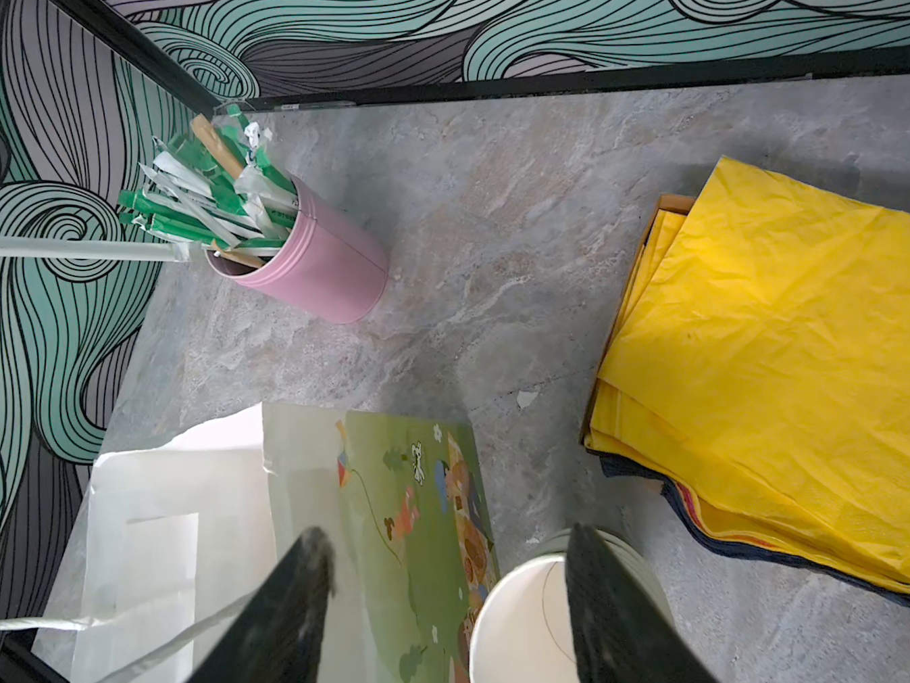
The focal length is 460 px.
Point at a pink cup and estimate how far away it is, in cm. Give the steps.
Pixel: (325, 274)
Edge pixels: (276, 297), (341, 212)
Size in the image = sqrt((341 - 276)^2 + (297 - 212)^2) = 107 px
True size ≈ 9.7 cm
Depth = focal length * true size / size in the image = 460 * 9.7 / 107 = 41.7 cm
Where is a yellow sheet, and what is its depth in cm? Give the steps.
Pixel: (829, 327)
Edge pixels: (761, 539), (876, 207)
Size in the image = sqrt((876 - 761)^2 + (539 - 207)^2) = 351 px
True size ≈ 23.0 cm
Depth = focal length * true size / size in the image = 460 * 23.0 / 351 = 30.1 cm
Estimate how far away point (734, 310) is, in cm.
34.6
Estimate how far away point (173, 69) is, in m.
0.693
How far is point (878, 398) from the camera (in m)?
0.298
